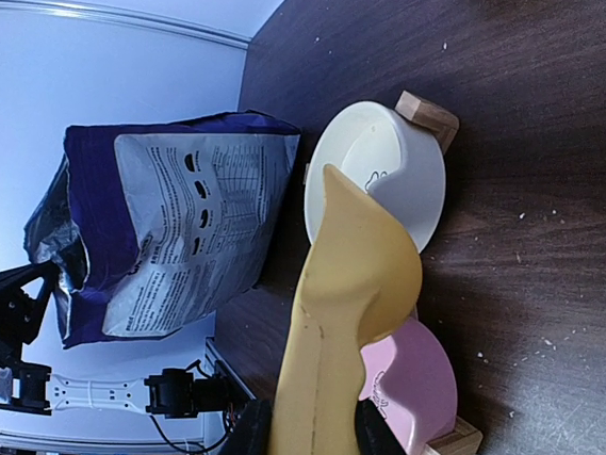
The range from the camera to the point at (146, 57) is 72.9 cm.
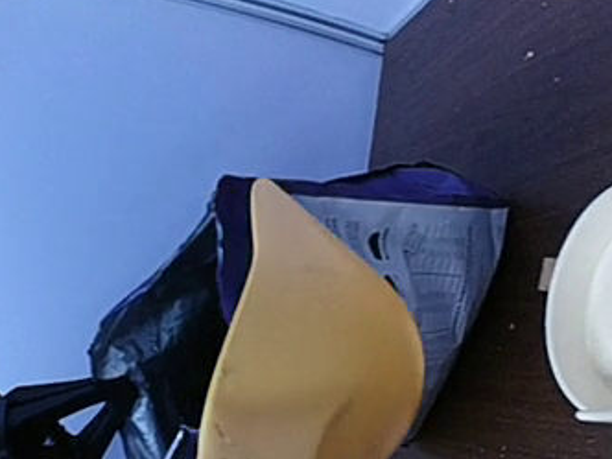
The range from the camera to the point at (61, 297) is 76.2 cm.
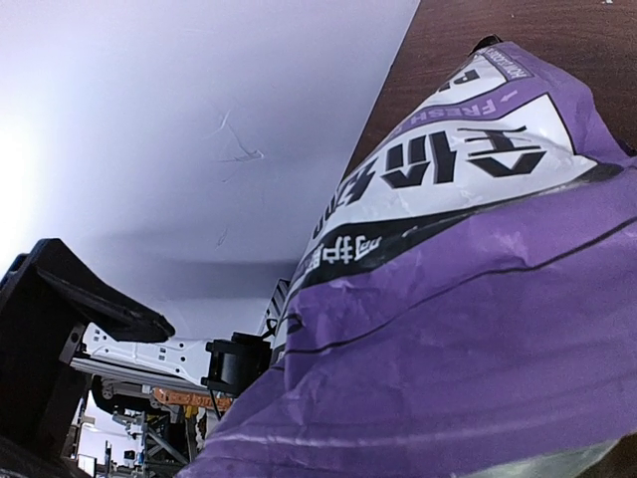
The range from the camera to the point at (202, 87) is 48.0 cm.
